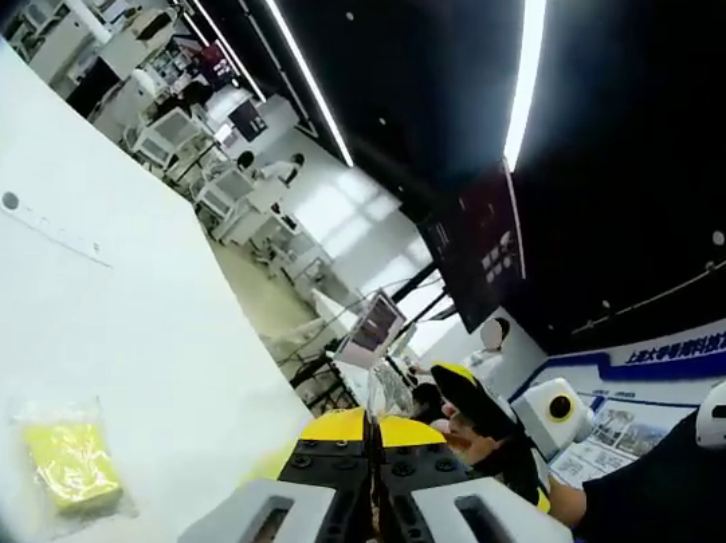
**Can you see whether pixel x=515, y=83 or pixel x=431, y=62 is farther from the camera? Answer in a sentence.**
Of pixel x=515, y=83 and pixel x=431, y=62, the one sitting further away is pixel x=431, y=62.

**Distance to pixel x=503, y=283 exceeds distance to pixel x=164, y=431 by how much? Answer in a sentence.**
The depth offset of pixel x=503, y=283 relative to pixel x=164, y=431 is 73.3 cm.

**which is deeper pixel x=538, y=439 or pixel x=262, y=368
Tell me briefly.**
For pixel x=538, y=439 versus pixel x=262, y=368, the deeper object is pixel x=262, y=368.

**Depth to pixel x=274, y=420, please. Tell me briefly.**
Measured from the camera, pixel x=274, y=420 is 49.1 cm away.

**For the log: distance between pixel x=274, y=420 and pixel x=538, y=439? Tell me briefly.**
Between pixel x=274, y=420 and pixel x=538, y=439, the distance is 47.3 cm.

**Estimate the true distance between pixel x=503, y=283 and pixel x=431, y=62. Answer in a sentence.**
The segment joining pixel x=503, y=283 and pixel x=431, y=62 has a length of 243.4 cm.

